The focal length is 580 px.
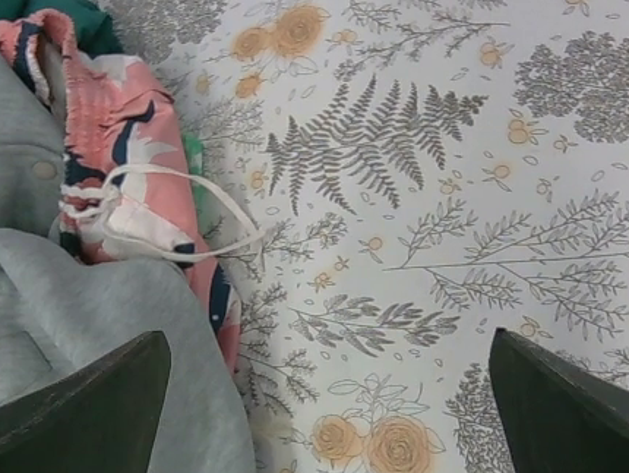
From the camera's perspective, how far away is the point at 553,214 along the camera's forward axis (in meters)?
0.321

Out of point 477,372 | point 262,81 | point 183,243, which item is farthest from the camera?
point 262,81

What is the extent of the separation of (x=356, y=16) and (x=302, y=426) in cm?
29.0

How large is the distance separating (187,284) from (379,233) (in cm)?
12.7

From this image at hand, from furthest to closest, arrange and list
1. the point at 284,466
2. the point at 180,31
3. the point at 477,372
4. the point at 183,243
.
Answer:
the point at 180,31, the point at 183,243, the point at 284,466, the point at 477,372

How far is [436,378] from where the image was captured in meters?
0.321

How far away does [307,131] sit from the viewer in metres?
0.414

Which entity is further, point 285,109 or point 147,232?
point 285,109

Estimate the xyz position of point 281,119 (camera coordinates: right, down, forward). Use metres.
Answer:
(-0.024, -0.085, 0.427)

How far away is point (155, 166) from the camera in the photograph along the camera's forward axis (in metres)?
0.381

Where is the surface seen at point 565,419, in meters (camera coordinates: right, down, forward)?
(0.046, 0.033, 0.100)

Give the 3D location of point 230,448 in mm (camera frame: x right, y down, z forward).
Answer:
(-47, 119, 314)

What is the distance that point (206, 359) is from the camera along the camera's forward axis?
12.92 inches

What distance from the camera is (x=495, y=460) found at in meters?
0.293

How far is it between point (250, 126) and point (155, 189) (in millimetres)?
95

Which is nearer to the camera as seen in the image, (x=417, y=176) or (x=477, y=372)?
(x=477, y=372)

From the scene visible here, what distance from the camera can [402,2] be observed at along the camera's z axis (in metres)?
0.413

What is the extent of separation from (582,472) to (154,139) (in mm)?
352

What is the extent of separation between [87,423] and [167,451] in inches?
8.71

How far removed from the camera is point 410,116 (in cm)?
38.1

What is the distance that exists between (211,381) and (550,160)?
23.4 cm

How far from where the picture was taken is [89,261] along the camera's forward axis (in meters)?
0.384
